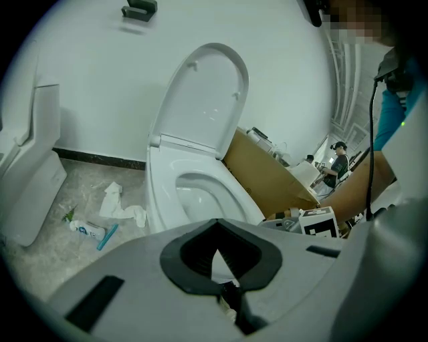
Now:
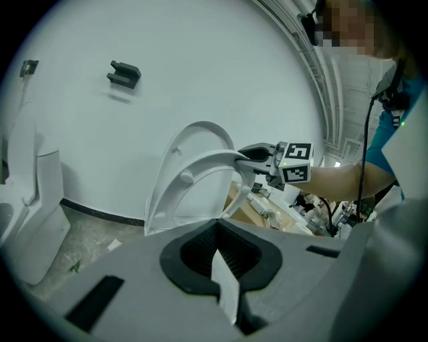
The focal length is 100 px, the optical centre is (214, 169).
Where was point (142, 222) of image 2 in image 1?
[143, 164]
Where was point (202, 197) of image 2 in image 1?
[211, 122]
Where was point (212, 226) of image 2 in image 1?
on the gripper
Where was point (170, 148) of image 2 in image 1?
[186, 60]
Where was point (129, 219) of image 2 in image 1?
[129, 161]
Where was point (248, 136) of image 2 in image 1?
[259, 82]
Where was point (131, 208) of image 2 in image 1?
[131, 147]
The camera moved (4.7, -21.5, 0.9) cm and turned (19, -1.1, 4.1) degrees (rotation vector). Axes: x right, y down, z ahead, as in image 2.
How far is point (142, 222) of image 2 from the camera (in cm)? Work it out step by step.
Match in image 1: (143, 164)
Lens distortion: too large to triangulate
Estimated depth ≈ 72.1 cm
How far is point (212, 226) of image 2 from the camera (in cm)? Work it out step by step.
Match in image 1: it moves with the camera, so can't triangulate
Estimated depth ≈ 9.5 cm
